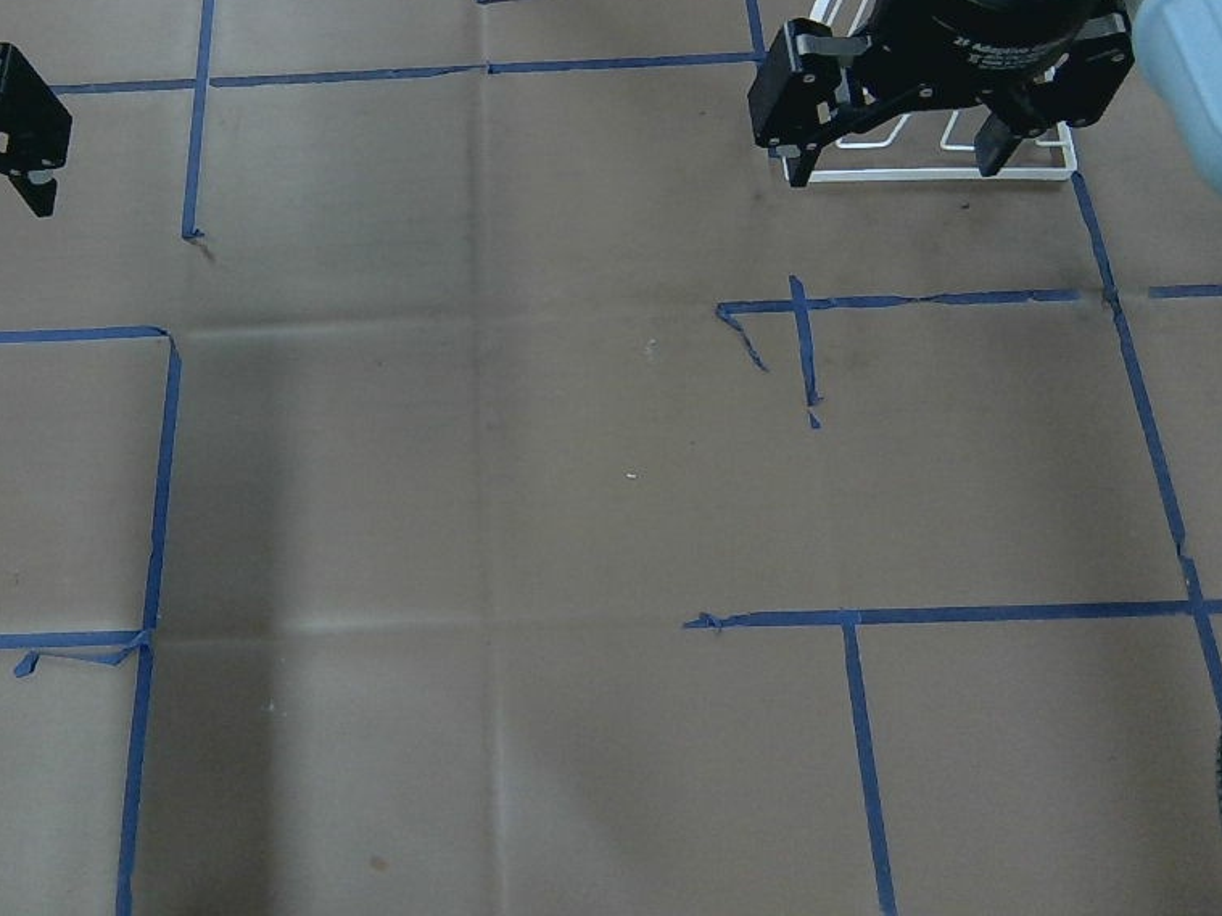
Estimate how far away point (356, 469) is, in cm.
83.8
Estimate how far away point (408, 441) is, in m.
0.844
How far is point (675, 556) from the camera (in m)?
0.797
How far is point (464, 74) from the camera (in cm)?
98.4
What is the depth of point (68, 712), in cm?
77.6
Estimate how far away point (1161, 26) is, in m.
0.268
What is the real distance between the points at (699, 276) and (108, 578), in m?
0.503
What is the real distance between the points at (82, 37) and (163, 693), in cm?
59.4
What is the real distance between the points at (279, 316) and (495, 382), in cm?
18.2
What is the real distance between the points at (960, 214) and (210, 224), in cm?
60.9
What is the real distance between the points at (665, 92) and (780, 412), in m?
0.297
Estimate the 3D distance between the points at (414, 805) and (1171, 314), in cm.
66.7
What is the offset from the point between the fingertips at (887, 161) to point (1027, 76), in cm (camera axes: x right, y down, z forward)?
0.7, -1.4, -12.3
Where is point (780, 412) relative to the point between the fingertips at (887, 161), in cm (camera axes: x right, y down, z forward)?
2.8, 14.4, 28.4
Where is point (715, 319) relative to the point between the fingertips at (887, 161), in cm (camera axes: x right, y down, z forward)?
-1.3, 7.3, 31.6
